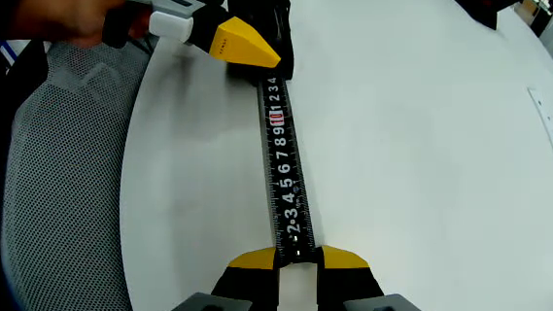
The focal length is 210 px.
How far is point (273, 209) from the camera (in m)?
0.11
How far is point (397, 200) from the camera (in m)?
0.13
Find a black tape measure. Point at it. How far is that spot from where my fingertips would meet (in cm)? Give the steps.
Where the fingertips would meet: pixel (304, 239), depth ≈ 12.5 cm
Black tape measure: pixel (294, 245), depth ≈ 10.5 cm
Ahead = object depth − fingertip depth = 10.5 − 12.5 = -2.0 cm
Right of the fingertips ≈ -0.6 cm
Down from the fingertips ≈ -0.7 cm
Straight-line distance = √(ahead² + right² + down²) = √((-2.0)² + (-0.6)² + (-0.7)²) = 2.2 cm
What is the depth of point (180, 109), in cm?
18.1
